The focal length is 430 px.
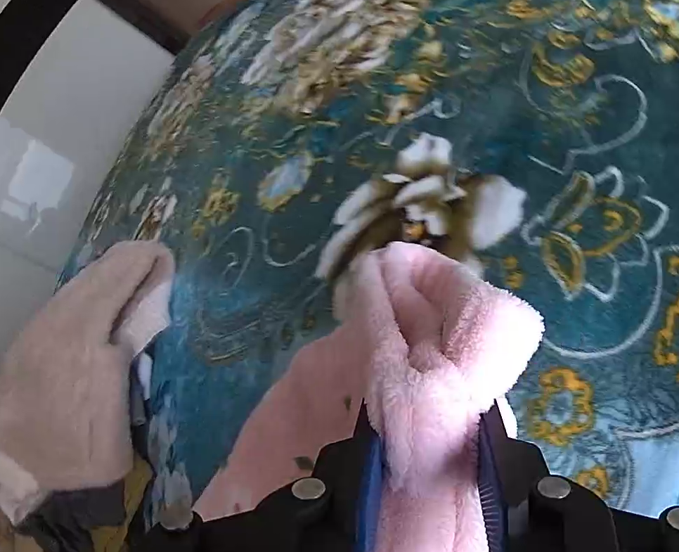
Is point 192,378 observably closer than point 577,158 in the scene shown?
No

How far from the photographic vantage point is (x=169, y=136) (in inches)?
34.19

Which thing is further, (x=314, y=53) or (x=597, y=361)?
(x=314, y=53)

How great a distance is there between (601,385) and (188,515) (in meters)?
0.186

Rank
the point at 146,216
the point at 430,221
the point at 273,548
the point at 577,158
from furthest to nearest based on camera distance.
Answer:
the point at 146,216 → the point at 430,221 → the point at 577,158 → the point at 273,548

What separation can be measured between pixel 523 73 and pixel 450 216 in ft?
0.420

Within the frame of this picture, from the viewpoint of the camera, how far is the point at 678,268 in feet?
0.540

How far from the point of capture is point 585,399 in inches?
6.96

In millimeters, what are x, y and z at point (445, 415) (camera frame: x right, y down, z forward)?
(26, 35, 103)

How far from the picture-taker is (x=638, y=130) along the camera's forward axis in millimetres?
201

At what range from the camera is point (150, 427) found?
0.466 metres

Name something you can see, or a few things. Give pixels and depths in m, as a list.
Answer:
- teal floral blanket (673, 46): 0.199 m
- teal flowered blanket (637, 95): 0.208 m

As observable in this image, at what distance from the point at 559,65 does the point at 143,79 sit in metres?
1.787

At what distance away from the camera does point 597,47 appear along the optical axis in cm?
24.0

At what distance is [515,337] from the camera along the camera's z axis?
11.7 centimetres

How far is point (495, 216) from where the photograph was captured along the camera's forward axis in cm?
24.8

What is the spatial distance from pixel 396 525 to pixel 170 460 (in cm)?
39.3

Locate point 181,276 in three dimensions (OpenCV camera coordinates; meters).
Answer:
(-0.204, -0.002, 0.532)
